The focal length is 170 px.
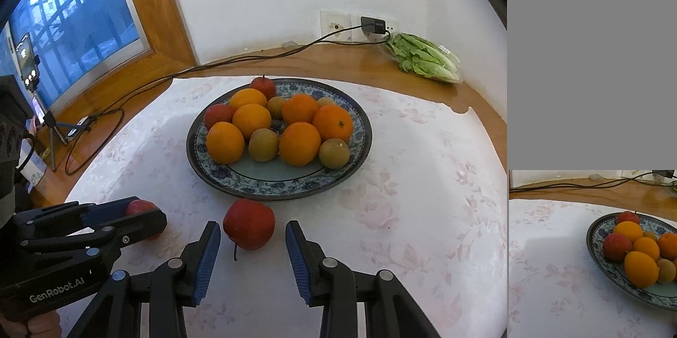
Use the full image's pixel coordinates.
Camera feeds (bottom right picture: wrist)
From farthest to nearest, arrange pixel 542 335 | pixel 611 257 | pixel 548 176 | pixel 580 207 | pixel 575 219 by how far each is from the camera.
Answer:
pixel 548 176, pixel 580 207, pixel 575 219, pixel 611 257, pixel 542 335

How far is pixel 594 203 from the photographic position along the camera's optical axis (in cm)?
34.4

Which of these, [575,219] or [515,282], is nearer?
[515,282]

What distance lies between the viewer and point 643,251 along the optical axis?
0.582 feet

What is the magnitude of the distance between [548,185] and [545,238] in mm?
221

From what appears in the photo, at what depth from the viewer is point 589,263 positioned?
0.191 meters

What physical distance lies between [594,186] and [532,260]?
30.4cm

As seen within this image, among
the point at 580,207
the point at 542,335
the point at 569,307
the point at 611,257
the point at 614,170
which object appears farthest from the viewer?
the point at 614,170

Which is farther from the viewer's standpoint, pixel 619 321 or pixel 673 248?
pixel 673 248

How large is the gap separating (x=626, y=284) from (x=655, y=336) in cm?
5.8

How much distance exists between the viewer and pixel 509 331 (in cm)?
12.0

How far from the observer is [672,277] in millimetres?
169

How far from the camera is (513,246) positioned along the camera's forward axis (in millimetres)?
200

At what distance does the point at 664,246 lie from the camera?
7.93 inches

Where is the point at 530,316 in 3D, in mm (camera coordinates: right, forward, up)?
(-56, 134, -51)

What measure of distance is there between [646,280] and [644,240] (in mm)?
51

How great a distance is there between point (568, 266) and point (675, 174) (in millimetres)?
652

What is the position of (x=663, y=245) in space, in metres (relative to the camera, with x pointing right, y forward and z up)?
(0.087, 0.202, 0.014)

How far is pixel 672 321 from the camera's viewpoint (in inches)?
5.86

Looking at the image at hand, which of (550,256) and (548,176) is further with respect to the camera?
(548,176)

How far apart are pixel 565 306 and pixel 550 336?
0.031 meters

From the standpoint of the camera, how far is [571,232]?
0.236m

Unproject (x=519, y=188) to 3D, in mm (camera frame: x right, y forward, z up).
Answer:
(-183, 384, 178)
